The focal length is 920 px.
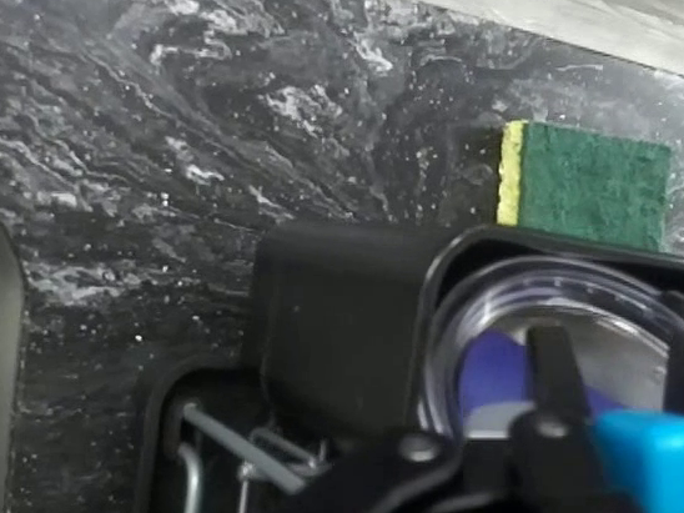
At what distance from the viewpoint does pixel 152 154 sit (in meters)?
0.31

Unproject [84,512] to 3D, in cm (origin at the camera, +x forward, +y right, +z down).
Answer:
(31.3, -8.4, 8.4)

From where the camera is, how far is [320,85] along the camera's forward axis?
0.34 metres

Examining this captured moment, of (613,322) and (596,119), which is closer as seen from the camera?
(613,322)

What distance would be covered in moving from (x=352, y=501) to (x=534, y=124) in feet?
0.89

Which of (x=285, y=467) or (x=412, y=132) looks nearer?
(x=285, y=467)

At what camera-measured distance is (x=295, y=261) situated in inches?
9.84

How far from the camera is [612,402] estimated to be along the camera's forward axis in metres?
0.20

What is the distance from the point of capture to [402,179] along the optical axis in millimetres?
353

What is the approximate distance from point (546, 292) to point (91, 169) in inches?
6.43

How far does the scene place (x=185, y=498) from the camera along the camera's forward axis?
10.36 inches

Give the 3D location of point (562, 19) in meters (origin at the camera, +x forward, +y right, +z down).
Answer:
(1.455, 0.356, -0.384)

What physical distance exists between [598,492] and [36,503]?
0.25 meters

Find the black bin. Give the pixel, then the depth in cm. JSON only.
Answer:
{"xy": [338, 312], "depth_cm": 21.8}

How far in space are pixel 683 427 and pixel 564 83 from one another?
0.926 ft

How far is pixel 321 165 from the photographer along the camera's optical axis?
33.8 centimetres

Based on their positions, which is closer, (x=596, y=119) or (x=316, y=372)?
(x=316, y=372)

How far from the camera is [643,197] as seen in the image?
1.269 feet
